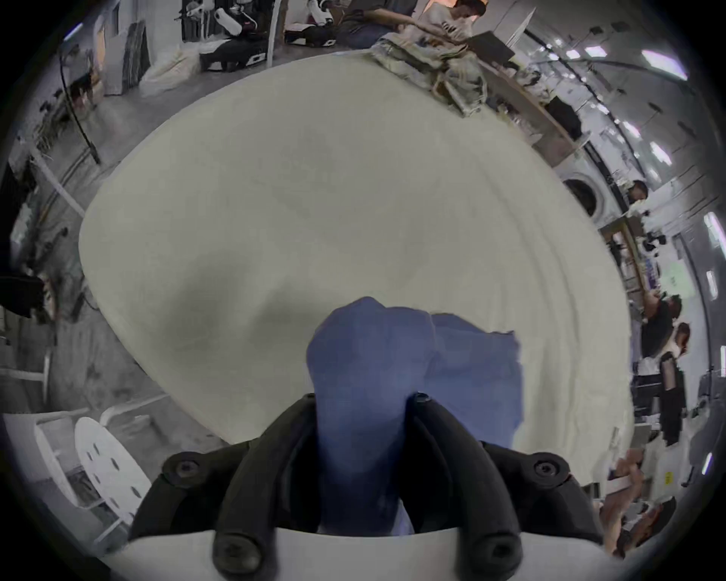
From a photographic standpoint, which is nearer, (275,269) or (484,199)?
(275,269)

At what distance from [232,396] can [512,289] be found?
327 millimetres

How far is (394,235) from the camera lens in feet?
0.673

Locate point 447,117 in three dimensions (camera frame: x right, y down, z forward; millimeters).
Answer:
(174, -360, 330)

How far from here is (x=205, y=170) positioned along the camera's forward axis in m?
0.167

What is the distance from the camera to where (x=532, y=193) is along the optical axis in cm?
35.1

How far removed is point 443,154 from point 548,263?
25.8cm

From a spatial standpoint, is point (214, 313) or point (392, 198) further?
point (392, 198)

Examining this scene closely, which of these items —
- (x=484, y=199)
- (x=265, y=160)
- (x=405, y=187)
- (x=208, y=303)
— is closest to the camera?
(x=208, y=303)

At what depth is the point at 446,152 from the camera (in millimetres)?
277

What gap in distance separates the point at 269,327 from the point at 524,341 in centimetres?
29.2

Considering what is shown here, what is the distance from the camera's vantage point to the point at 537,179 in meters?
0.408

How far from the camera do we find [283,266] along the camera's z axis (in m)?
0.173

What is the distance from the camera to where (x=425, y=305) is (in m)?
0.196

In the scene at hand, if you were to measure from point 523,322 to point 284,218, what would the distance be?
30.4cm

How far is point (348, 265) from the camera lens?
18.5cm

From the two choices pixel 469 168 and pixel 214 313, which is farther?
pixel 469 168

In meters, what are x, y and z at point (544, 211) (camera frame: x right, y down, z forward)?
(0.403, -0.177, 0.347)

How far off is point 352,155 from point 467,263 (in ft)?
0.594

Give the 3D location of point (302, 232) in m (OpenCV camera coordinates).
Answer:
(-0.053, -0.051, 0.180)

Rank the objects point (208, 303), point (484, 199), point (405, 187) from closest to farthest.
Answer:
point (208, 303) → point (405, 187) → point (484, 199)

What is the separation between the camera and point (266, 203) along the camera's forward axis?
0.178 meters

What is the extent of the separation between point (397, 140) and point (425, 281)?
0.683 ft
